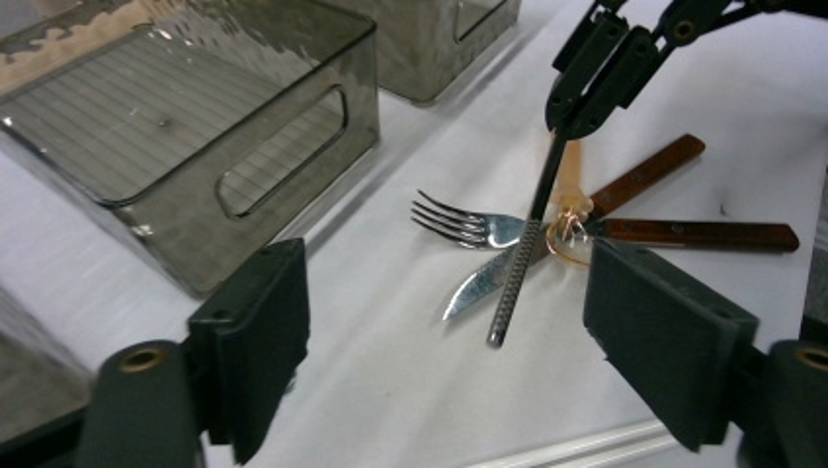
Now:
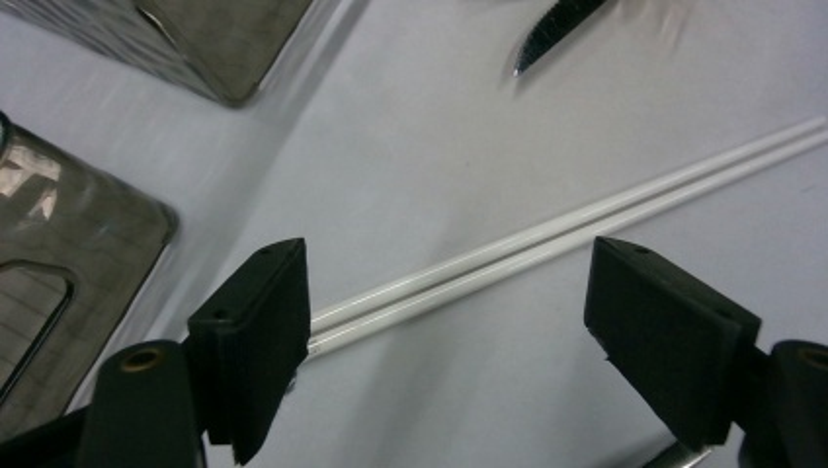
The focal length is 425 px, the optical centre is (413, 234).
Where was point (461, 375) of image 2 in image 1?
out of view
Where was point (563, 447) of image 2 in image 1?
out of view
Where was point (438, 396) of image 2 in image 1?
out of view
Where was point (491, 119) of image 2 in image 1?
[418, 353]
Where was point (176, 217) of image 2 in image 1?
hidden
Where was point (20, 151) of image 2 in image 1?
out of view
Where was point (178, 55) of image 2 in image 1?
[156, 259]
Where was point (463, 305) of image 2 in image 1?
out of view
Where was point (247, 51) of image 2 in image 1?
[219, 258]
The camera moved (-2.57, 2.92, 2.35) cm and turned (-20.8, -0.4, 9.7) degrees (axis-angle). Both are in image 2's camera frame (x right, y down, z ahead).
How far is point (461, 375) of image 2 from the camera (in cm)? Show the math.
Same point in image 1: out of view, so can't triangulate
Estimated depth: about 15.4 cm
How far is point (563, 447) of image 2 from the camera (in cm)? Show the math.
Same point in image 1: out of view, so can't triangulate
Estimated depth: about 14.5 cm
